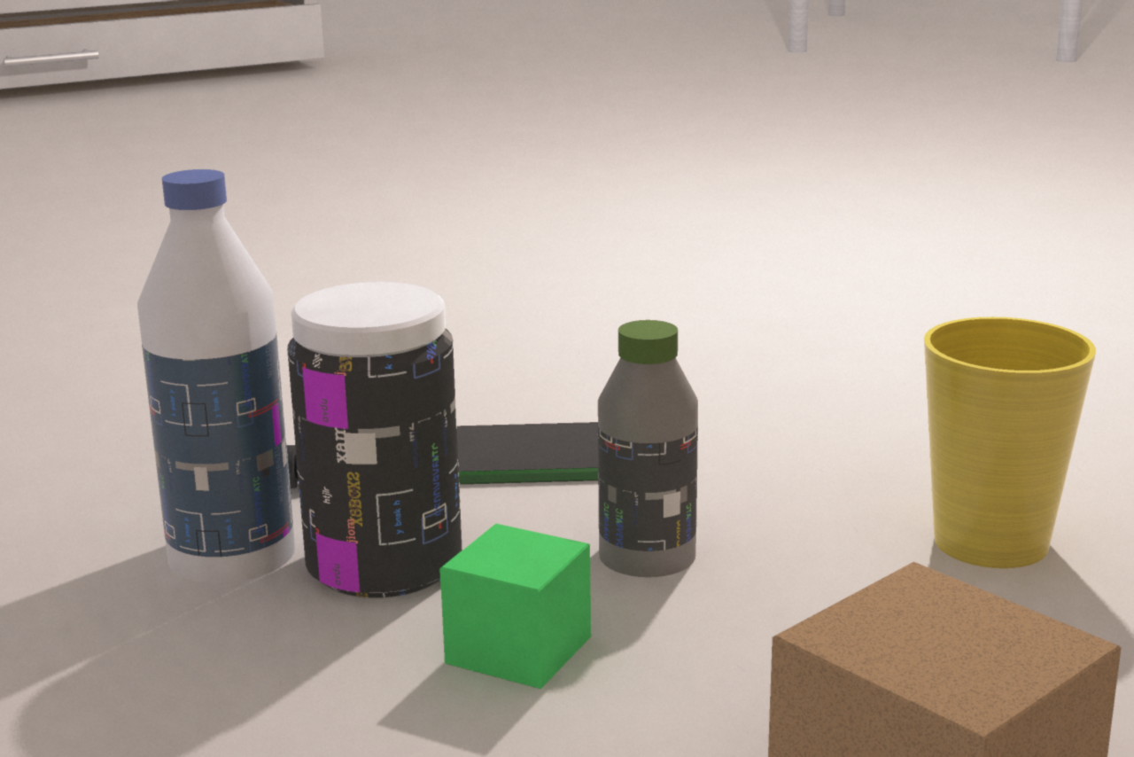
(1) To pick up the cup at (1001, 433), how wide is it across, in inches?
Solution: 2.8 inches
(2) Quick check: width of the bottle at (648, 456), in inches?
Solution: 2.0 inches
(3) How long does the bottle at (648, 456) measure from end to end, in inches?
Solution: 5.2 inches
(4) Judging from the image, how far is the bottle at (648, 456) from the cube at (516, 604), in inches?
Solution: 4.8 inches
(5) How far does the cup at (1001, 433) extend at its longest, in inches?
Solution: 5.2 inches
